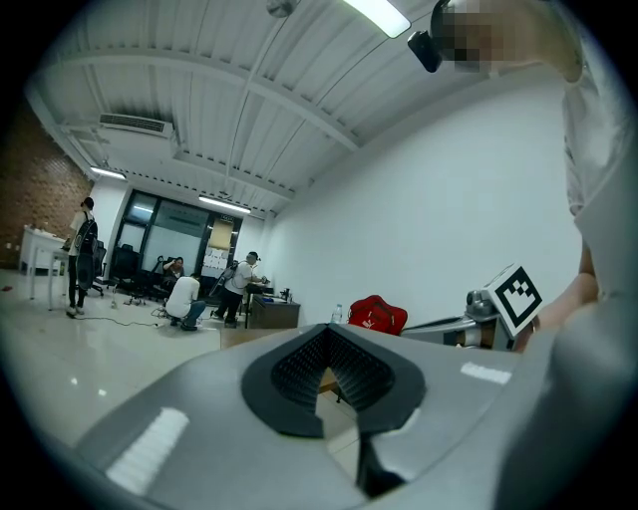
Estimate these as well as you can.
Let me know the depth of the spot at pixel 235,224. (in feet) 12.8
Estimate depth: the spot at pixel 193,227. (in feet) 10.7
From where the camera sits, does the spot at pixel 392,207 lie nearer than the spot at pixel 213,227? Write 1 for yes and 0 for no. 1
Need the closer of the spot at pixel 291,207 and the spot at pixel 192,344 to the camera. spot at pixel 192,344
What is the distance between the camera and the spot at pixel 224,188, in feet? 9.9
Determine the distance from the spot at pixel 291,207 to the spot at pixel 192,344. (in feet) 9.4
